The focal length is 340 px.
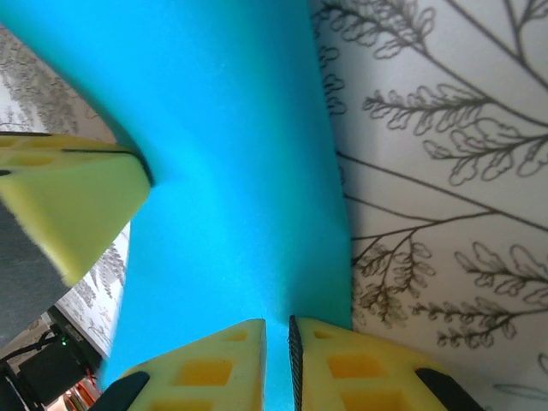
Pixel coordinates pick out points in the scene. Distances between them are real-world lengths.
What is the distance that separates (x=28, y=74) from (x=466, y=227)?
0.180 meters

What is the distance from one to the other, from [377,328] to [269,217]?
3.6 cm

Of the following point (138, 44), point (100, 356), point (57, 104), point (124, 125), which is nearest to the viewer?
point (138, 44)

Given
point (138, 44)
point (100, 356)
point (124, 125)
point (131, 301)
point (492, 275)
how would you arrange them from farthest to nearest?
point (100, 356) > point (131, 301) > point (124, 125) > point (138, 44) > point (492, 275)

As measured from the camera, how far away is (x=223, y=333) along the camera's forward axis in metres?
0.079

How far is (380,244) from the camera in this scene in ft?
0.214

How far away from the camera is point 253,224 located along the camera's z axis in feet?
0.280

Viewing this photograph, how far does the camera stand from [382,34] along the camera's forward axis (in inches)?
1.92

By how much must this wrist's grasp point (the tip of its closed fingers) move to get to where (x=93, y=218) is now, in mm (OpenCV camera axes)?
(-54, -32, 3)

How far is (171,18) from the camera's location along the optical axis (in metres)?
0.071

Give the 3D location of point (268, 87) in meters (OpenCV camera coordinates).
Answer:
(-0.002, -0.022, 0.063)

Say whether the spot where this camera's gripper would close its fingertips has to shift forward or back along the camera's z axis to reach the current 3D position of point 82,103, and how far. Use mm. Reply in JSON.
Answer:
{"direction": "forward", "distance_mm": 31}

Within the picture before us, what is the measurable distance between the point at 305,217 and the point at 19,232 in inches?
2.82

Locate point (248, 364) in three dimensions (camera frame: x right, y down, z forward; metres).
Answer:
(-0.005, 0.031, 0.065)

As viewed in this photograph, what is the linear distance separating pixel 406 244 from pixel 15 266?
0.095 meters

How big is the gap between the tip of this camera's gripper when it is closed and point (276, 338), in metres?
0.008

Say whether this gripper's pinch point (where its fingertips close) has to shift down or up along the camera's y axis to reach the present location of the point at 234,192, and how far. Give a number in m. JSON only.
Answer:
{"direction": "up", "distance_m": 0.039}

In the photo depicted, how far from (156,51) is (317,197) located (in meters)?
0.053

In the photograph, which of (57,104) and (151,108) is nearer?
(151,108)

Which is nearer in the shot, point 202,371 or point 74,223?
point 202,371

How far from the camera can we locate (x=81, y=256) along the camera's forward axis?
0.093 meters

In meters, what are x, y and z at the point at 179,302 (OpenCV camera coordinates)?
(-0.040, 0.040, 0.136)

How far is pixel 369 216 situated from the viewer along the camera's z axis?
6.4 cm

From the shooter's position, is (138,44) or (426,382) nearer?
(426,382)

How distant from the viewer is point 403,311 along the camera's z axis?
69 millimetres

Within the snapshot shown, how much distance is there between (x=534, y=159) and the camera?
0.043 meters
